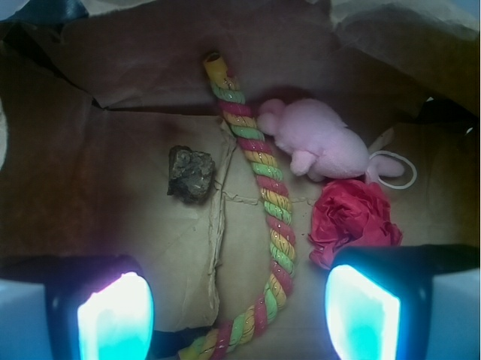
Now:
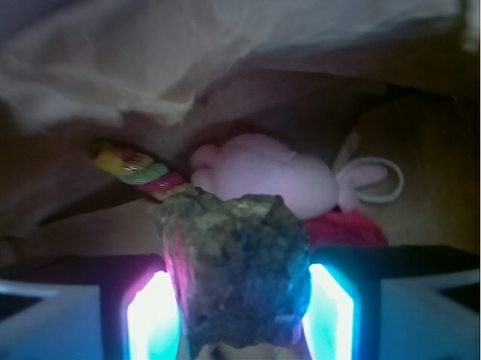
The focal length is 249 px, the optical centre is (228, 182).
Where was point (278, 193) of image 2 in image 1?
[327, 144]
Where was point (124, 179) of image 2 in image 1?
[216, 91]
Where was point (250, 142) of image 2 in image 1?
[317, 105]
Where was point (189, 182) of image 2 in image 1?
[256, 119]
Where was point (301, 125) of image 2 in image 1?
[352, 113]
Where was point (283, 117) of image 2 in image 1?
[341, 102]
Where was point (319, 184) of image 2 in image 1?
[359, 151]
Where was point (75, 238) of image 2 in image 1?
[137, 132]
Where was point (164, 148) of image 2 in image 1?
[247, 86]
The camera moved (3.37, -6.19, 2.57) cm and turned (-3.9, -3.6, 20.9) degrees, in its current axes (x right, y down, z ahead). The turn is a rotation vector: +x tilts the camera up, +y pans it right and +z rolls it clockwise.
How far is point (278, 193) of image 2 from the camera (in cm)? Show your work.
In image 1: (327, 144)
Lens distortion: small
Without the rotation = (327, 144) rotated by (3.9, 3.6, -20.9) degrees = (323, 88)
Parallax in y = 88 − 193 = -105 px
Pixels from centre = 88 − 182 = -94 px
Depth = (focal length × move down − pixels from centre × move ahead) / parallax = (249 × (-6.19) − (-94) × 2.57) / (-105) = (-1541.31 − (-241.58)) / (-105) = -1299.73 / (-105) = 12.4 cm
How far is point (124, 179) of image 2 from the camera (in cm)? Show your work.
In image 1: (216, 91)
Lens distortion: small
Without the rotation = (216, 91) rotated by (3.9, 3.6, -20.9) degrees = (196, 80)
Parallax in y = 80 − 179 = -99 px
Pixels from centre = 80 − 182 = -102 px
Depth = (focal length × move down − pixels from centre × move ahead) / parallax = (249 × (-6.19) − (-102) × 2.57) / (-99) = (-1541.31 − (-262.14)) / (-99) = -1279.17 / (-99) = 12.9 cm
